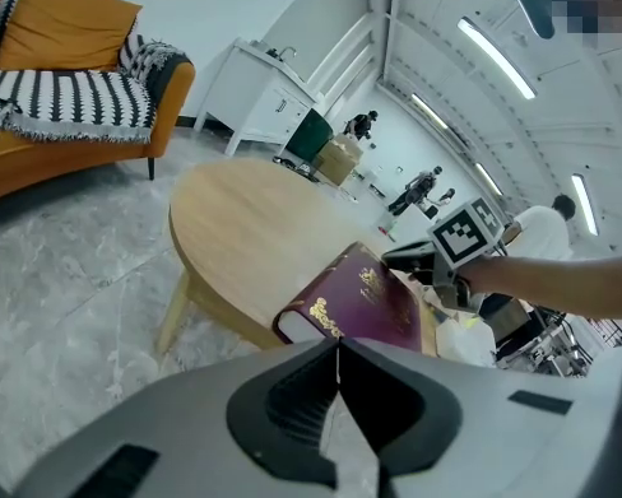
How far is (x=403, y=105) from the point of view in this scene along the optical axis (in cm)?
391.1

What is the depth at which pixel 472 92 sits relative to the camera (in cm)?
216.0

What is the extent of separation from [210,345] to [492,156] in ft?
19.805

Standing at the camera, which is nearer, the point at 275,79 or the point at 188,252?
the point at 188,252

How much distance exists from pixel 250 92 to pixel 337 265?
1568 millimetres

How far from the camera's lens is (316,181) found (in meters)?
2.356

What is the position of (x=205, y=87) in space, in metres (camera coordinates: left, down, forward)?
(0.874, -1.265, 1.178)

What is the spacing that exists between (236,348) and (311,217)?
470 mm

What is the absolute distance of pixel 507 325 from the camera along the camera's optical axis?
1342 millimetres

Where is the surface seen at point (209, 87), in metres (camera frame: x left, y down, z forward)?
(0.858, -1.289, 1.207)

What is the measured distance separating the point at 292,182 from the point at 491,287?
47.5 centimetres

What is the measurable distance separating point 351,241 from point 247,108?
1.413m

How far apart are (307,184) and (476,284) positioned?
493 mm

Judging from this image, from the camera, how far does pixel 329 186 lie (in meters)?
2.610

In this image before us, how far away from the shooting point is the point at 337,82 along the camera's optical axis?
120.06 inches

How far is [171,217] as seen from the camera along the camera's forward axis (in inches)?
7.62

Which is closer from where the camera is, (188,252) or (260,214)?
(188,252)

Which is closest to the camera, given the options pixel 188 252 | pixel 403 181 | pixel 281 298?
pixel 188 252

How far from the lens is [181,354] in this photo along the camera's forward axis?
44.9 centimetres

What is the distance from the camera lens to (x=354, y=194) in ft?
10.977

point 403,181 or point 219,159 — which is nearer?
point 219,159

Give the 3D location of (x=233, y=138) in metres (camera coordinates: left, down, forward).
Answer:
(0.624, -0.863, 1.362)

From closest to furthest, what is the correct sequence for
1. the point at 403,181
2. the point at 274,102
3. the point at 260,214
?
the point at 260,214
the point at 274,102
the point at 403,181
